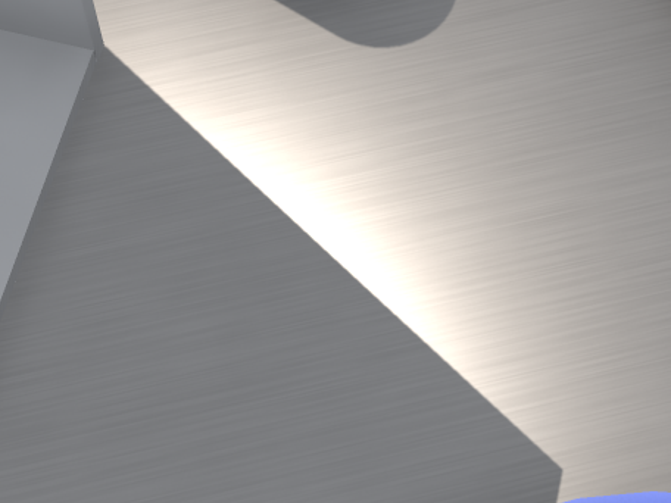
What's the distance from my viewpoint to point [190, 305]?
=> 0.463 m
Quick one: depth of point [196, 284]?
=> 0.466 m
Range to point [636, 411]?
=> 0.451 m
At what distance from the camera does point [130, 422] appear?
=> 0.445 m
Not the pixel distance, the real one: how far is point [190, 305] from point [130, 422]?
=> 0.046 m
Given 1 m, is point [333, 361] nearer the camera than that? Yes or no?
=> yes
